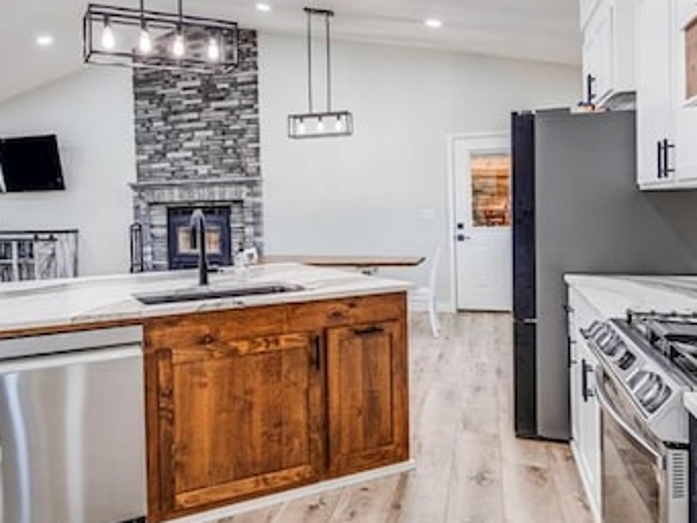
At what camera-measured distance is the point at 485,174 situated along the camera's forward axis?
292 inches

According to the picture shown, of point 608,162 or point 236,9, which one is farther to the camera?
point 236,9

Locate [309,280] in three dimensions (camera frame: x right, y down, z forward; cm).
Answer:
(-19, 9, 311)

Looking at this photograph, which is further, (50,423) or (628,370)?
(50,423)

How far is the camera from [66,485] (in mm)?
2307

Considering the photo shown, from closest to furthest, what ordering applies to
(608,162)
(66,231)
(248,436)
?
(248,436) → (608,162) → (66,231)

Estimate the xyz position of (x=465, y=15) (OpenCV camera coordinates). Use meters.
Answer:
(0.95, -2.05, 5.49)

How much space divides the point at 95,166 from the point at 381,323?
261 inches

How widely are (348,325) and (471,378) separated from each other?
2176 mm

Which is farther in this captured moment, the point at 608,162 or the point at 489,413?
the point at 489,413

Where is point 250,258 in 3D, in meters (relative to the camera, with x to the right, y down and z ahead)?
(-0.53, -0.02, 3.46)

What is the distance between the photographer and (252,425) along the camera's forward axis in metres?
2.65

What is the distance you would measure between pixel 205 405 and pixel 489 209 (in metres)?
5.43

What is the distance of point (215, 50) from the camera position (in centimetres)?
329

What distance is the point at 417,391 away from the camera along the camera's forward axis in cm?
448

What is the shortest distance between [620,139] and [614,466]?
1.87 metres

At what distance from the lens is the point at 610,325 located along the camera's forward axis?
219 centimetres

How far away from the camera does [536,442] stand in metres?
3.56

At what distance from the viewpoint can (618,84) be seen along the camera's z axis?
3245 millimetres

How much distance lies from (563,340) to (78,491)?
2389mm

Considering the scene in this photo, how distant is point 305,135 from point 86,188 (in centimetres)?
398

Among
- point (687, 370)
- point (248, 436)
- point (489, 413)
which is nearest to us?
point (687, 370)

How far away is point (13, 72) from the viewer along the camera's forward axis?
766 centimetres
